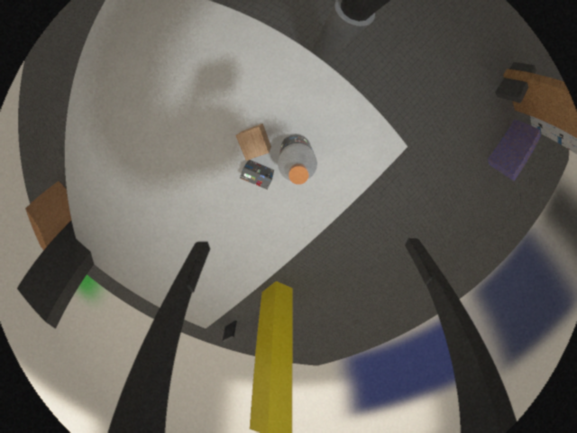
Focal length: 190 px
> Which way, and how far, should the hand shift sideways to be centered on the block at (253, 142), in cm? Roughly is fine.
Estimate: 8 centimetres left.
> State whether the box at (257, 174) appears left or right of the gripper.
That's left.
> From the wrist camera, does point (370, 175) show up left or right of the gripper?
Right, as far as I can tell.
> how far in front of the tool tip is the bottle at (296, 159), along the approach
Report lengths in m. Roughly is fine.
I'd say 0.23 metres.
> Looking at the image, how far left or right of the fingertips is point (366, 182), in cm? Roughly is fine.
From here, 19 centimetres right.
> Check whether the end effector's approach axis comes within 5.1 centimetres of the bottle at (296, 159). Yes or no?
yes
